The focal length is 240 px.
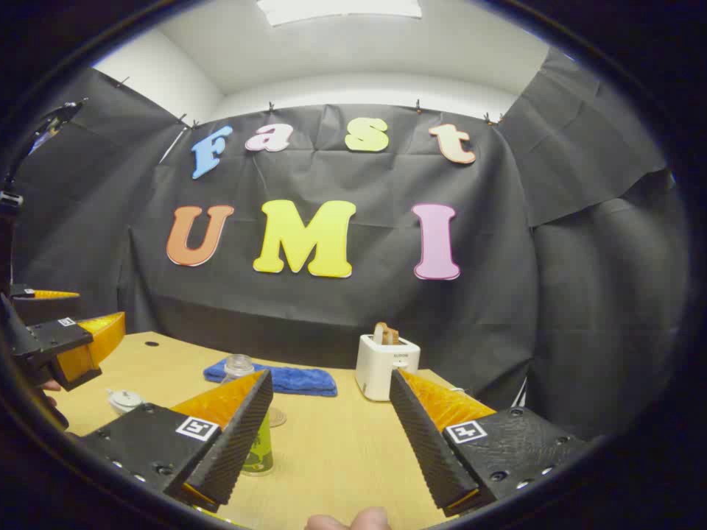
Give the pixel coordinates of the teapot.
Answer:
(124, 400)

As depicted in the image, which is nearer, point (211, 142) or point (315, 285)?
point (315, 285)

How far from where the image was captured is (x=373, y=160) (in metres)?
0.95

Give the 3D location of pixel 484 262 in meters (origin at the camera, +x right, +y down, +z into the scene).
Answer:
(0.480, -0.013, 0.769)

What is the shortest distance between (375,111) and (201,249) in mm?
1222

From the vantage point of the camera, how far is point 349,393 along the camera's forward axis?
0.55 metres

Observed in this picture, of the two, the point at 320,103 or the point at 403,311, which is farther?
the point at 320,103

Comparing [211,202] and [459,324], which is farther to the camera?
[211,202]

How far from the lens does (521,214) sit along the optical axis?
0.79 m

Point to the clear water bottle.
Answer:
[258,442]

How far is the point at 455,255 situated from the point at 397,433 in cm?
66.4

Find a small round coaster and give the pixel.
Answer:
[277, 417]

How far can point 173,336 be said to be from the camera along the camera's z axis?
738 mm

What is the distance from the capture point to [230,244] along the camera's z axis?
0.83 m

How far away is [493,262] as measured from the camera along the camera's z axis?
30.08 inches

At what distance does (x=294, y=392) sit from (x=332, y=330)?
29.0 centimetres

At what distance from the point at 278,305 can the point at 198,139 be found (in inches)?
51.68

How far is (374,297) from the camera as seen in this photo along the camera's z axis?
30.78 inches

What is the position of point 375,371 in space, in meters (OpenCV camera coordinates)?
(0.058, 0.287, 0.510)

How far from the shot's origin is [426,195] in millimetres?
868
